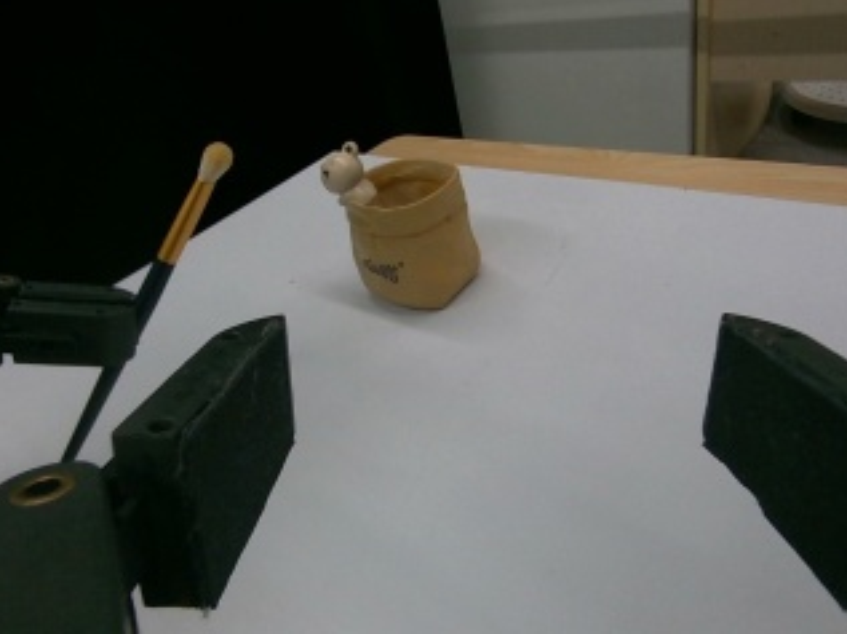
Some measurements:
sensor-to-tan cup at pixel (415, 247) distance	0.349 m
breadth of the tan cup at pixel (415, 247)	0.075 m
